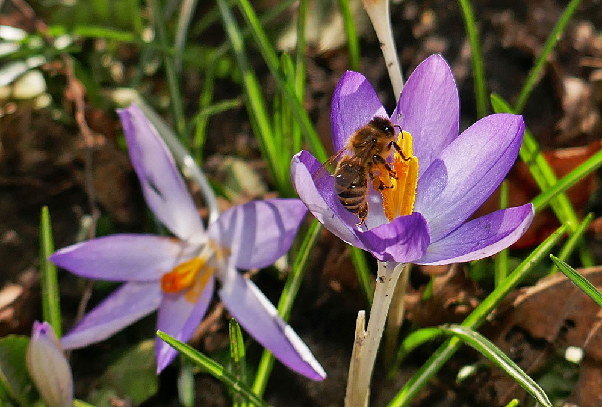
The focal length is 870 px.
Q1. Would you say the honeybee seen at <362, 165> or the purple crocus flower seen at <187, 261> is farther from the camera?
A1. The purple crocus flower.

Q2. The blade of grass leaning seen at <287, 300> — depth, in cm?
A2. 11.3 centimetres.

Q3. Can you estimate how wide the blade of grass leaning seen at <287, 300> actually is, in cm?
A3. 0.2 centimetres.

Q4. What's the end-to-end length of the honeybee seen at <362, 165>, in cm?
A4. 1.1 centimetres.

